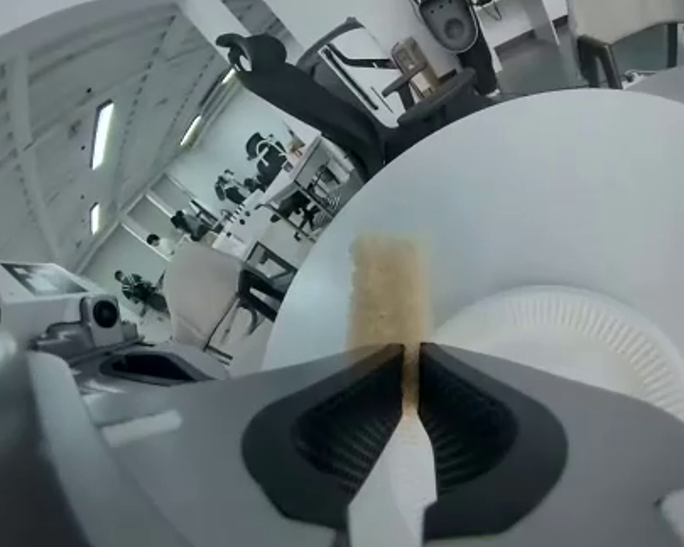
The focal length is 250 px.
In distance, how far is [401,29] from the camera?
184.9cm

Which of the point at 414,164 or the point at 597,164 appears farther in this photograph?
the point at 414,164

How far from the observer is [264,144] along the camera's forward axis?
2.25 m

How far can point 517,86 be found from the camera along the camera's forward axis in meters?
1.34

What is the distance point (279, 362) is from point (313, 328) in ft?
0.20

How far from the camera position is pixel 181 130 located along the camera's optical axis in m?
4.81

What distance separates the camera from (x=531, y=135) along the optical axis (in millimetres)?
175

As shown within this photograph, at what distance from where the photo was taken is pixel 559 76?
41.18 inches

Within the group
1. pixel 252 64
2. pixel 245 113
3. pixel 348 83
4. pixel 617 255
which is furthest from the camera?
pixel 245 113

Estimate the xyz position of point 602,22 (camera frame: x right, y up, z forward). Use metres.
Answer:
(0.563, 0.568, 0.205)

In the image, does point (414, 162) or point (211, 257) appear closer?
point (414, 162)

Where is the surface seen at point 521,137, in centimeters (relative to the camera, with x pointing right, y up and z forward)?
(17.2, 13.2, 18.5)

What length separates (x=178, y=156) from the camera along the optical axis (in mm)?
5010

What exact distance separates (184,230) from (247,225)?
2299 mm

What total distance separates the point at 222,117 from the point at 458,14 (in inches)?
193.07

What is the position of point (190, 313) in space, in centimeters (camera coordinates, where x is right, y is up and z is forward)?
(-55.4, -15.4, 92.7)

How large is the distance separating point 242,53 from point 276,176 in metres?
1.70

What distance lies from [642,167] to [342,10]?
316.0 cm

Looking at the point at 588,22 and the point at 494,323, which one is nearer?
the point at 494,323

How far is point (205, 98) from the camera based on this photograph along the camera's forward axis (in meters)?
4.39

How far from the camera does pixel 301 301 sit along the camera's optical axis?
350 millimetres

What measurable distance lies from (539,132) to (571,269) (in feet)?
0.49

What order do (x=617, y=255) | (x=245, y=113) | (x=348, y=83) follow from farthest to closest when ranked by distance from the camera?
(x=245, y=113) → (x=348, y=83) → (x=617, y=255)
